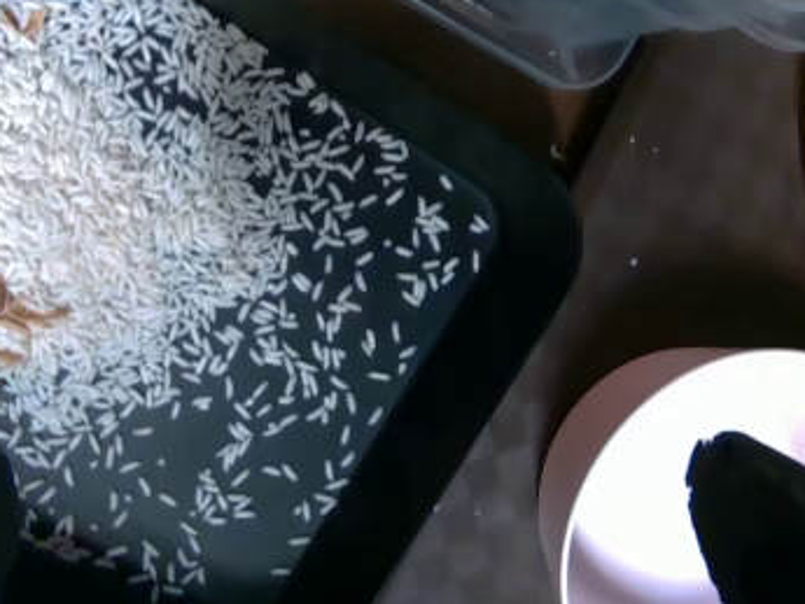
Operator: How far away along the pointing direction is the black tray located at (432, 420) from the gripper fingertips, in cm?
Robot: 11.3 cm ahead.
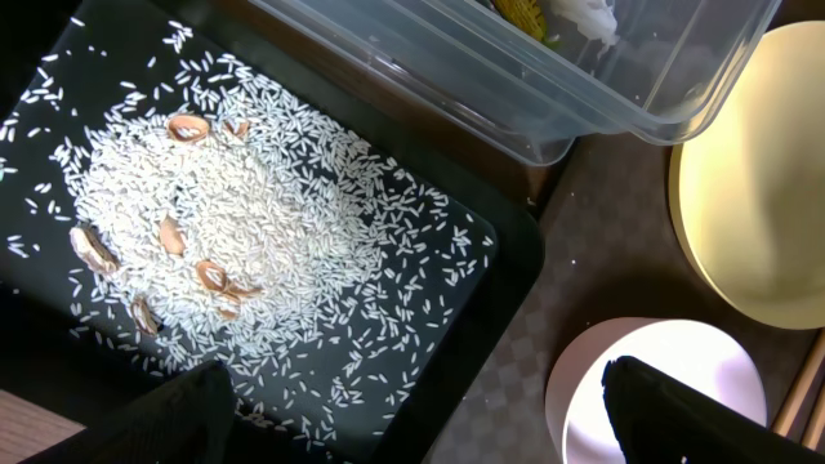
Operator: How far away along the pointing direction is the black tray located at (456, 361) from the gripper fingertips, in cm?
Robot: 10.9 cm ahead.
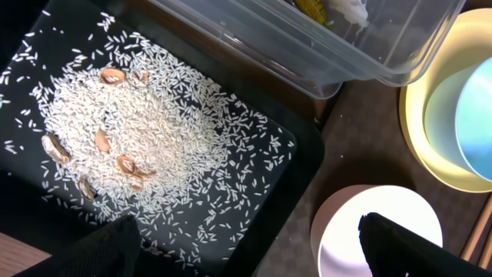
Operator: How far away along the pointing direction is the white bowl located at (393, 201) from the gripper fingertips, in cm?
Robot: 11.6 cm ahead.
